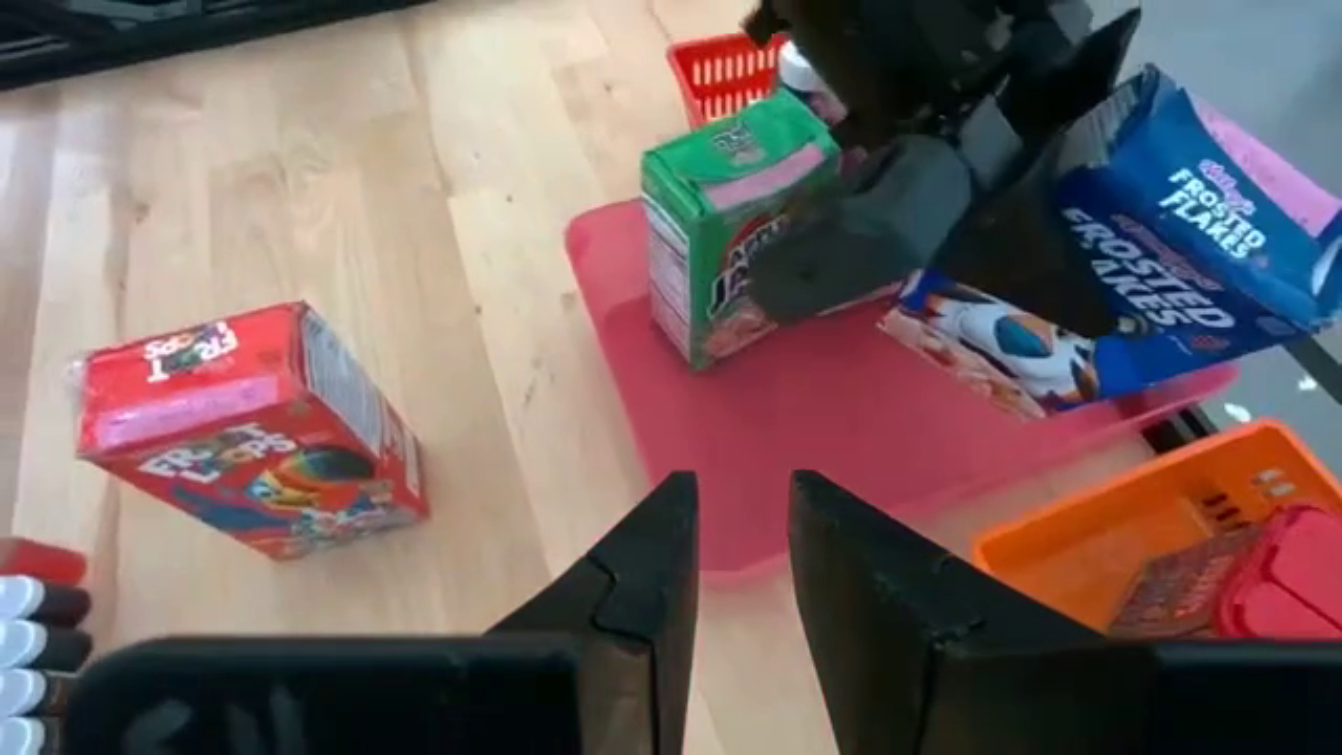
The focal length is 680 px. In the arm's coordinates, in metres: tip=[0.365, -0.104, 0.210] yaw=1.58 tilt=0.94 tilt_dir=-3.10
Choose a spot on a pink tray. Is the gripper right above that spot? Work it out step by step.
Pink tray: at (827, 401)
Spot straight below the gripper: (715, 700)
Offset right in the image ~ 0.060 m
Offset up in the image ~ 0.139 m
Image right, in the arm's axes = (cos(yaw), sin(yaw)) = (cos(1.58), sin(1.58)) = (-0.009, 1.000)
Image up, in the arm's axes = (-sin(yaw), cos(yaw)) = (-1.000, -0.009)
Move = offset right * image right + offset up * image up = 0.060 * (-0.009, 1.000) + 0.139 * (-1.000, -0.009) = (-0.140, 0.059) m
Target = tip + move = (0.365, -0.104) + (-0.140, 0.059) = (0.225, -0.045) m
Length of the move = sqrt((-0.140)**2 + 0.059**2) = 0.152 m
Lined up (within 0.02 m)? 0.152 >= 0.02, so no
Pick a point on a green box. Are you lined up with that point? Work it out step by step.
Green box: at (734, 177)
Spot straight below the gripper: (715, 700)
Offset right in the image ~ 0.010 m
Offset up in the image ~ 0.168 m
Image right, in the arm's axes = (cos(yaw), sin(yaw)) = (cos(1.58), sin(1.58)) = (-0.009, 1.000)
Image up, in the arm's axes = (-sin(yaw), cos(yaw)) = (-1.000, -0.009)
Move = offset right * image right + offset up * image up = 0.010 * (-0.009, 1.000) + 0.168 * (-1.000, -0.009) = (-0.168, 0.008) m
Target = tip + move = (0.365, -0.104) + (-0.168, 0.008) = (0.197, -0.096) m
Length of the move = sqrt((-0.168)**2 + 0.008**2) = 0.168 m
Lined up (within 0.02 m)? 0.168 >= 0.02, so no
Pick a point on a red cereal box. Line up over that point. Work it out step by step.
Red cereal box: at (240, 420)
Spot straight below the gripper: (715, 700)
Offset right in the image ~ -0.152 m
Offset up in the image ~ 0.062 m
Image right, in the arm's axes = (cos(yaw), sin(yaw)) = (cos(1.58), sin(1.58)) = (-0.009, 1.000)
Image up, in the arm's axes = (-sin(yaw), cos(yaw)) = (-1.000, -0.009)
Move = offset right * image right + offset up * image up = -0.152 * (-0.009, 1.000) + 0.062 * (-1.000, -0.009) = (-0.061, -0.153) m
Target = tip + move = (0.365, -0.104) + (-0.061, -0.153) = (0.304, -0.257) m
Length of the move = sqrt((-0.061)**2 + (-0.153)**2) = 0.165 m
Lined up before moving (within 0.02 m)? 0.165 >= 0.02, so no
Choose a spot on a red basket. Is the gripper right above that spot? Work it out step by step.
Red basket: at (724, 70)
Spot straight below the gripper: (715, 700)
Offset right in the image ~ 0.013 m
Offset up in the image ~ 0.346 m
Image right, in the arm's axes = (cos(yaw), sin(yaw)) = (cos(1.58), sin(1.58)) = (-0.009, 1.000)
Image up, in the arm's axes = (-sin(yaw), cos(yaw)) = (-1.000, -0.009)
Move = offset right * image right + offset up * image up = 0.013 * (-0.009, 1.000) + 0.346 * (-1.000, -0.009) = (-0.346, 0.010) m
Target = tip + move = (0.365, -0.104) + (-0.346, 0.010) = (0.019, -0.094) m
Length of the move = sqrt((-0.346)**2 + 0.010**2) = 0.346 m
Lined up (within 0.02 m)? 0.346 >= 0.02, so no
